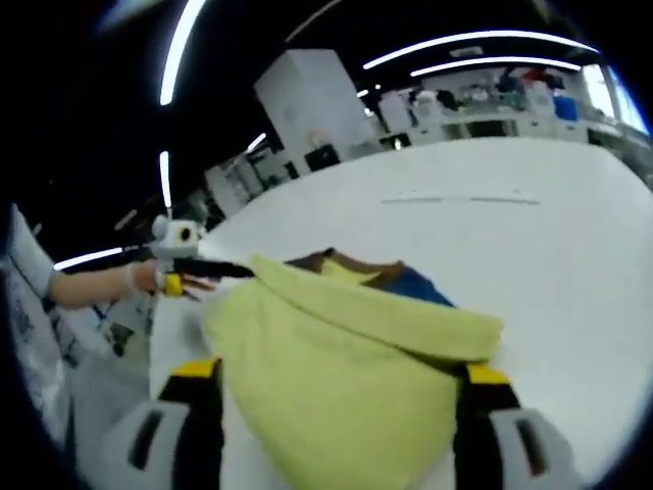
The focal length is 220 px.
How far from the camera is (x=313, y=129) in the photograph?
2.41 m

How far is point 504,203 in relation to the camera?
0.23 meters

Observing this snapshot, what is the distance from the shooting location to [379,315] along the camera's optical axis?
17.2 centimetres

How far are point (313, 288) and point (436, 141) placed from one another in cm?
221.6

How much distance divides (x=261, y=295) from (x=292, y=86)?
3.07m

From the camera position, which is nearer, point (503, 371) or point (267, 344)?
point (503, 371)

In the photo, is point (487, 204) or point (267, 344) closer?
point (267, 344)

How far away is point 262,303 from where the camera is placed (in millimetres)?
281

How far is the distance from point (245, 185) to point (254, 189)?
289 millimetres

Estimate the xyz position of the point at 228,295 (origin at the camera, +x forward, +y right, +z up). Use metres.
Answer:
(0.354, -0.199, -0.058)

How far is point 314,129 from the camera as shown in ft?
7.85

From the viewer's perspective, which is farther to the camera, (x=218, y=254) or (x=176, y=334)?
(x=218, y=254)

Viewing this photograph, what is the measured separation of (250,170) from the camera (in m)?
5.13

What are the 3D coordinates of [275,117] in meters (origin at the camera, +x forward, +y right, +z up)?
(2.589, -0.911, 2.204)

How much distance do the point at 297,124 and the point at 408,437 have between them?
3.20 m

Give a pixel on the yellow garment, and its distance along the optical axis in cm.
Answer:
(347, 378), 14.7 cm

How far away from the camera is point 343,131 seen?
2.44 meters

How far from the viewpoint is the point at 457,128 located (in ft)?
6.30
